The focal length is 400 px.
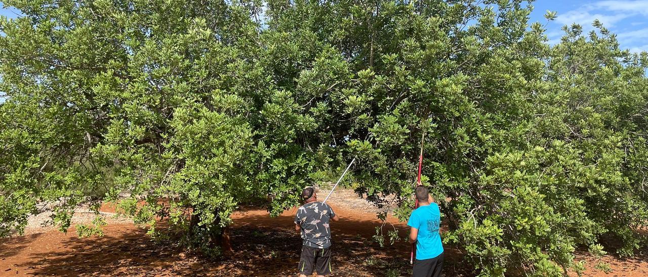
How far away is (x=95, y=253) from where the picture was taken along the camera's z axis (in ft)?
33.4

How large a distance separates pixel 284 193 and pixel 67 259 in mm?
6562

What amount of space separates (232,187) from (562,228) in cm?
556

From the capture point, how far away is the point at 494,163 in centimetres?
577

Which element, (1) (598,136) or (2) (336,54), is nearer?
(2) (336,54)

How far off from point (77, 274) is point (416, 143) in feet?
24.1

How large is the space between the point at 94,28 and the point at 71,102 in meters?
1.35

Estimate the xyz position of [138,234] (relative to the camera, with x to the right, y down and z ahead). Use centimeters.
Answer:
(-598, 309, 1290)

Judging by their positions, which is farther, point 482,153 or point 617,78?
point 617,78

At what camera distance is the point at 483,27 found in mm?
7215

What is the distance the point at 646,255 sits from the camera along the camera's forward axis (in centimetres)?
1142

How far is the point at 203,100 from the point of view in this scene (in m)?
6.92

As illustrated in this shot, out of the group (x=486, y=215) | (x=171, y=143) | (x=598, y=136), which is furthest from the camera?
(x=598, y=136)

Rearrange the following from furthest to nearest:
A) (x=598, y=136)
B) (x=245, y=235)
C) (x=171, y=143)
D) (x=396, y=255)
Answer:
(x=245, y=235), (x=396, y=255), (x=598, y=136), (x=171, y=143)

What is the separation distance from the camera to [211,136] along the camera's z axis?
5.22 meters

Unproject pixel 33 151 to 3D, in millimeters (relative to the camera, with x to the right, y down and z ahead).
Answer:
(-4433, 197, 6109)

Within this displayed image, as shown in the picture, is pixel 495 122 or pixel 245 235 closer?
pixel 495 122

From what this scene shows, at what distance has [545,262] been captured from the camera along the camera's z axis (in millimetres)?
5699

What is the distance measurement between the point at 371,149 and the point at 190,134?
8.67ft

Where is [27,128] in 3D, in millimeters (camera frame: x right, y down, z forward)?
(-4389, -153, 5914)

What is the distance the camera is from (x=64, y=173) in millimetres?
7625

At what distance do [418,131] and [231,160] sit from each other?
326 centimetres

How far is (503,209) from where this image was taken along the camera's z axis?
5773mm
